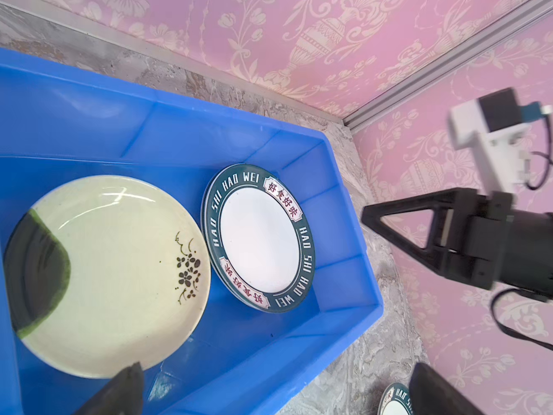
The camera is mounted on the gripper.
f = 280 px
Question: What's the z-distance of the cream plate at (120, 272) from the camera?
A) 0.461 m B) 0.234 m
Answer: B) 0.234 m

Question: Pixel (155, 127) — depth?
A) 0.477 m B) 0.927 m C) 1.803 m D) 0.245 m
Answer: D) 0.245 m

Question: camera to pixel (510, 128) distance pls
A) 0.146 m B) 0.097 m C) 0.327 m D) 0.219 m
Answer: D) 0.219 m

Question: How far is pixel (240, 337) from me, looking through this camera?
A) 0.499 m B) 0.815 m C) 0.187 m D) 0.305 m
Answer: D) 0.305 m

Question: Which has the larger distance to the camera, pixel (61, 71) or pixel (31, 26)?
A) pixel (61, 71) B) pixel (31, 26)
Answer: B) pixel (31, 26)

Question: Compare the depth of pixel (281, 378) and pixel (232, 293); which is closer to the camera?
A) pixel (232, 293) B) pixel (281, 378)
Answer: B) pixel (281, 378)

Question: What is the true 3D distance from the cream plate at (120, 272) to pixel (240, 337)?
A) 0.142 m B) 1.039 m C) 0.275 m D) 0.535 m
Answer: A) 0.142 m

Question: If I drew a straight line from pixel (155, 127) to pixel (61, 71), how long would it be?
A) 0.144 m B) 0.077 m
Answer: B) 0.077 m

